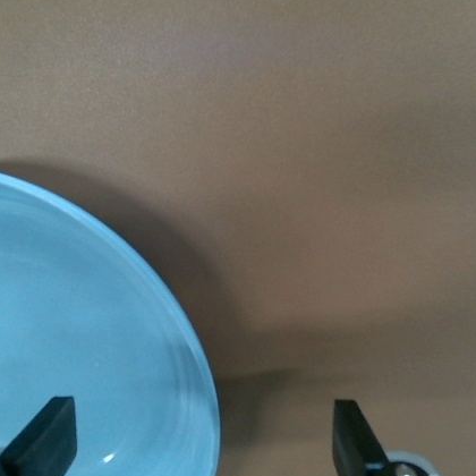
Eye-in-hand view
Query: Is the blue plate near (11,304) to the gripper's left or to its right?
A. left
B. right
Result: A
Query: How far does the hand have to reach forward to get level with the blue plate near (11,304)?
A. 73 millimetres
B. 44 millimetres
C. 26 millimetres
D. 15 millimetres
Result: C
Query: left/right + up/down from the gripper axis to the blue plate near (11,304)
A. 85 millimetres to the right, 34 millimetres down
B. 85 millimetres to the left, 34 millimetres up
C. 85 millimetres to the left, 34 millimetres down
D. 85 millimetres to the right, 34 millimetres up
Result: B
